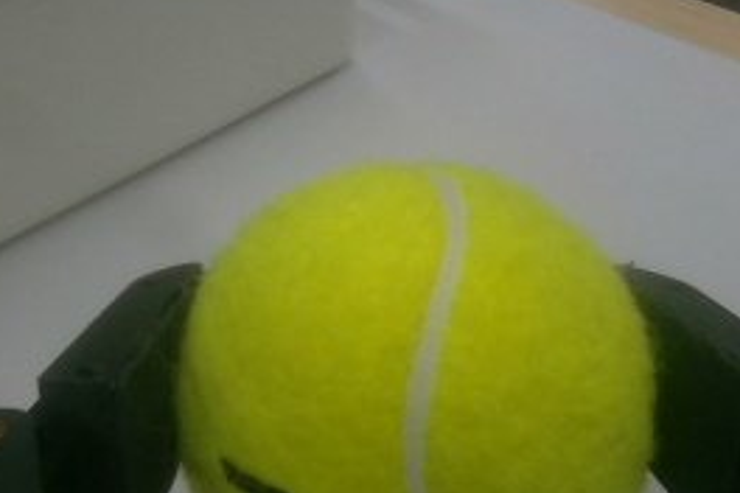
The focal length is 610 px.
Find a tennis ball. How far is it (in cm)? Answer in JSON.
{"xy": [413, 385], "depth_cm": 6.6}
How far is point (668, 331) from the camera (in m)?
0.082
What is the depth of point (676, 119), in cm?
28.8
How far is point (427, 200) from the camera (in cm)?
7.6
